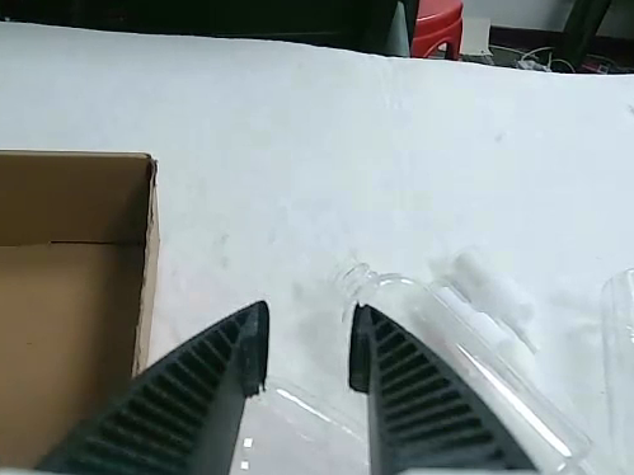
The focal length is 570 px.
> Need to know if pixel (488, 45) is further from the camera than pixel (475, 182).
yes
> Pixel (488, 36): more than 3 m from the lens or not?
no
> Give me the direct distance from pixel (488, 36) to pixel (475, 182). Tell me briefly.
Somewhere around 2.196 m.
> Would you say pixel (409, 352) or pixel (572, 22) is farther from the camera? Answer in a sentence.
My answer is pixel (572, 22).
